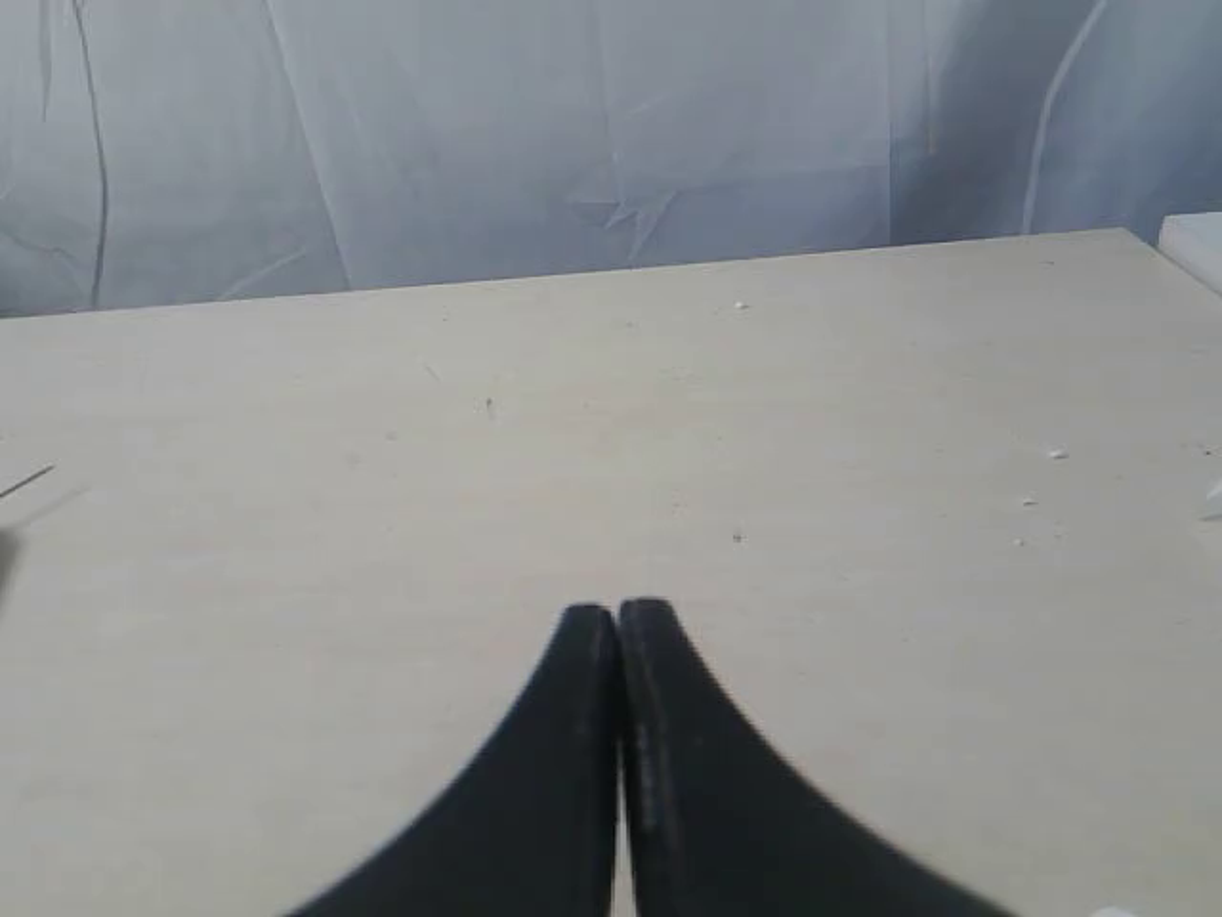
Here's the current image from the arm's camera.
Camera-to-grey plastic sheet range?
Around 0.80 metres.

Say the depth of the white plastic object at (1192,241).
I'd say 0.65 metres.

